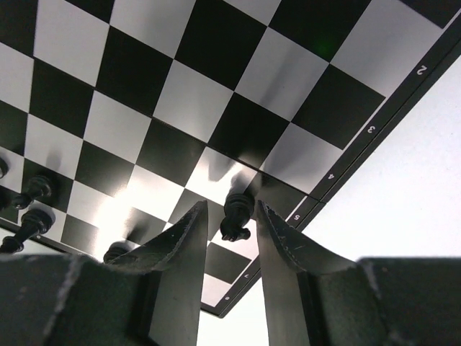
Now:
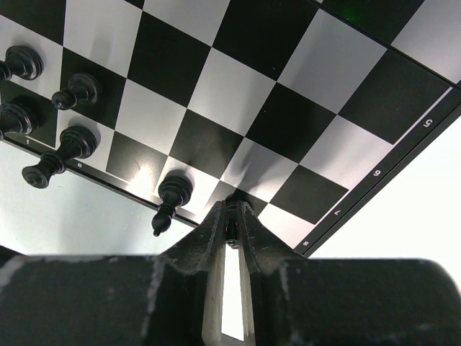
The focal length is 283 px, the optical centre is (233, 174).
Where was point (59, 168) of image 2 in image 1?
[17, 248]
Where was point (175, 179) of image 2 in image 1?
[117, 249]
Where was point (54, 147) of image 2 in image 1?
[17, 223]
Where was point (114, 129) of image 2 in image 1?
[66, 212]
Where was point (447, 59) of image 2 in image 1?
[298, 179]
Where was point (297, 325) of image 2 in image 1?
on the gripper
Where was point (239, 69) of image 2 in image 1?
[157, 179]
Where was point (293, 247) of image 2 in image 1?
[218, 301]
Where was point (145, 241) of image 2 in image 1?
hidden
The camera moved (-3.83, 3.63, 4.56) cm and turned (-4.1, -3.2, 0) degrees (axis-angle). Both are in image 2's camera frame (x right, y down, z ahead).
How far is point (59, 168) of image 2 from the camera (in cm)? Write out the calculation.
Same point in image 1: (17, 248)
Lens distortion: small
With the camera's turn undone = (17, 248) rotated by (4.1, 3.2, 0) degrees = (44, 224)
Shift in y = 224 − 168 = 56 px
Pixels from centre = 224 − 174 = 50 px
Depth = (focal length × move down − pixels from centre × move ahead) / shift = (283 × 3.63 − 50 × 4.56) / 56 = (1027.29 − 228) / 56 = 799.29 / 56 = 14.3 cm
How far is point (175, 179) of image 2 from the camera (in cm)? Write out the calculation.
Same point in image 1: (117, 249)
Lens distortion: small
With the camera's turn undone = (117, 249) rotated by (4.1, 3.2, 0) degrees = (137, 226)
Shift in y = 226 − 179 = 47 px
Pixels from centre = 226 − 174 = 52 px
Depth = (focal length × move down − pixels from centre × move ahead) / shift = (283 × 3.63 − 52 × 4.56) / 47 = (1027.29 − 237.12) / 47 = 790.17 / 47 = 16.8 cm
